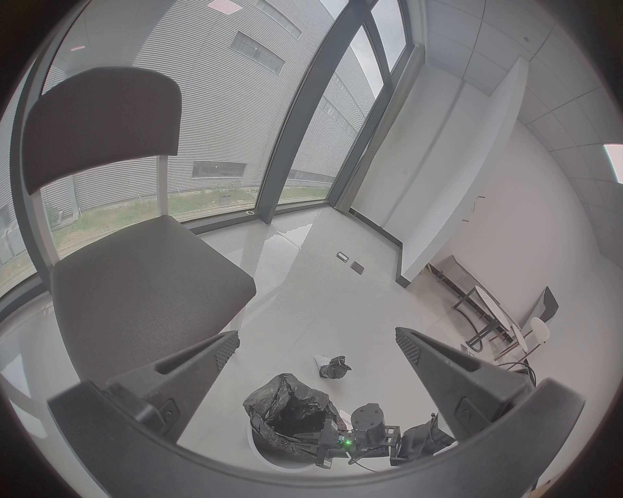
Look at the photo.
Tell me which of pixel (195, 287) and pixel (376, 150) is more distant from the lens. Pixel (376, 150), by depth.
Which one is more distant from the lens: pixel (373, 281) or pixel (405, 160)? Pixel (405, 160) is the more distant one.
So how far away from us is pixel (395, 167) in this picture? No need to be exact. Maybe 2.2 m.
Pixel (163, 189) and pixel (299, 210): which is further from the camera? It's pixel (299, 210).
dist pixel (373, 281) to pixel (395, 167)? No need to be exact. Roughly 1.9 m.
